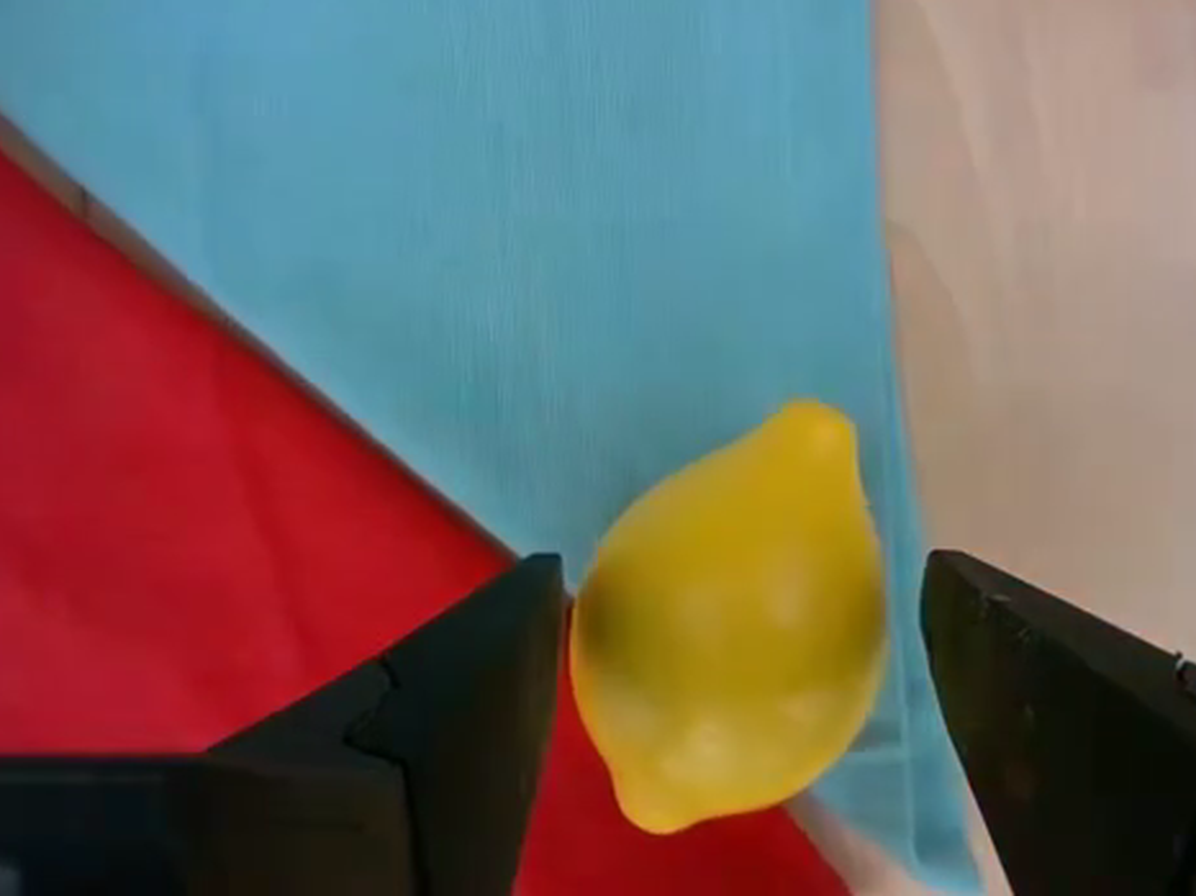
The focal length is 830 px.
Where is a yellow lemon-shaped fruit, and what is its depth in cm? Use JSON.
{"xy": [727, 614], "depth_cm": 10.2}
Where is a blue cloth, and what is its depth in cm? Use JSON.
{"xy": [504, 180], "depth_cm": 13.2}
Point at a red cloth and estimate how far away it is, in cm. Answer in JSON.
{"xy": [129, 548], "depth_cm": 14.8}
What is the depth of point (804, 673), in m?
0.10
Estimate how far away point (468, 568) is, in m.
0.14
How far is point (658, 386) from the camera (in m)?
0.13
